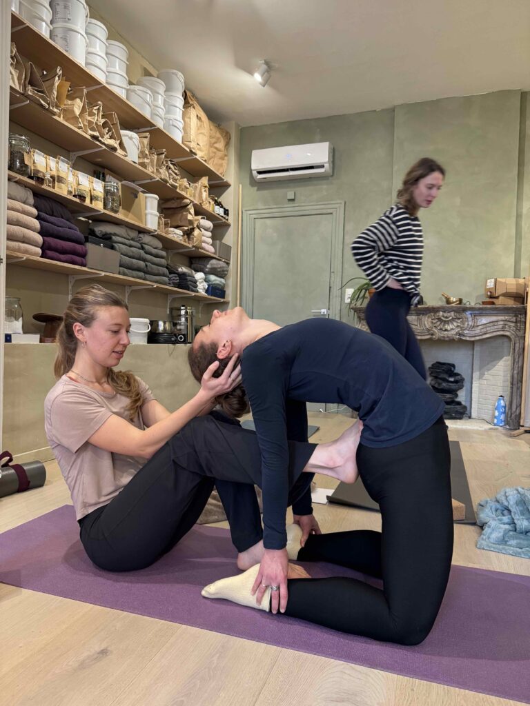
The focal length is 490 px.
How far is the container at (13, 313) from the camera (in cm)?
268.0
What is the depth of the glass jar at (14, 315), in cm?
268.0
